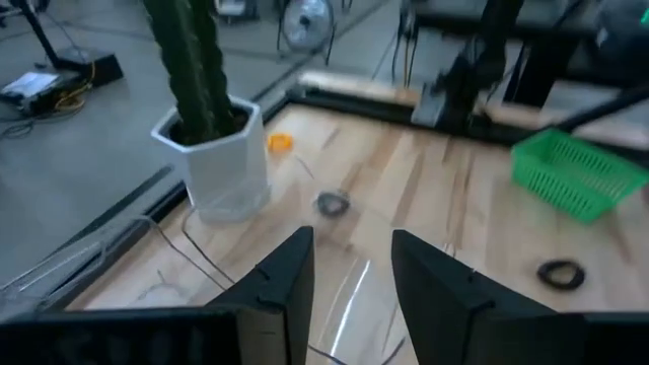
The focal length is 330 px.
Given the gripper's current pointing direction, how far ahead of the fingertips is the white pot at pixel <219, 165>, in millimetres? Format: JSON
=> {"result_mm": 305}
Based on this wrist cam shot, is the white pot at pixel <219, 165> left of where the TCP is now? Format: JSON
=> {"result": true}
